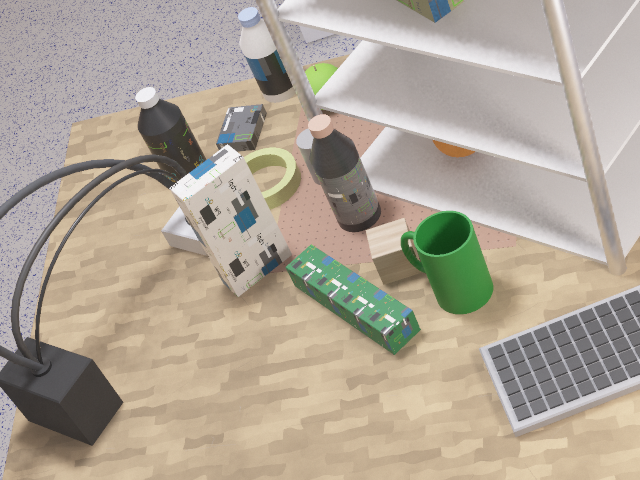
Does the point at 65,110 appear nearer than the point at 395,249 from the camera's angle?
No

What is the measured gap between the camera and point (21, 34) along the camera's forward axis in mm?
3572

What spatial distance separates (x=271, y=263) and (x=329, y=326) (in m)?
0.142

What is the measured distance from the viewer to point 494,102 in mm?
1661

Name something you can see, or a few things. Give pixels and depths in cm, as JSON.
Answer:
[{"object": "bottle", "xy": [167, 132], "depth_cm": 190.3}, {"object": "box", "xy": [231, 220], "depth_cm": 172.5}]

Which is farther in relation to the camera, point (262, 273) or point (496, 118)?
point (262, 273)

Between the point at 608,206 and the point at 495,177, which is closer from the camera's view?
the point at 608,206

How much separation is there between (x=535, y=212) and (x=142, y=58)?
1.800m

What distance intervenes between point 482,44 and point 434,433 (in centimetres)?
44.5

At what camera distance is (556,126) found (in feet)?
5.249

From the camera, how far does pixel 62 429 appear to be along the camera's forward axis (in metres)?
1.714

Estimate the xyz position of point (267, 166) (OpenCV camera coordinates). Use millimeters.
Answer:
(-76, -106, 1953)

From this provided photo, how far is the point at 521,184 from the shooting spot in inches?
69.42

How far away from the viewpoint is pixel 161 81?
3237 mm

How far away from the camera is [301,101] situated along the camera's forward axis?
176.1 centimetres

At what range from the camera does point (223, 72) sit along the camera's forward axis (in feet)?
10.442

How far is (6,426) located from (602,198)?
4.953 ft

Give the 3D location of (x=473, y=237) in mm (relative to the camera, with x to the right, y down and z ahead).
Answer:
(181, -3, 1594)
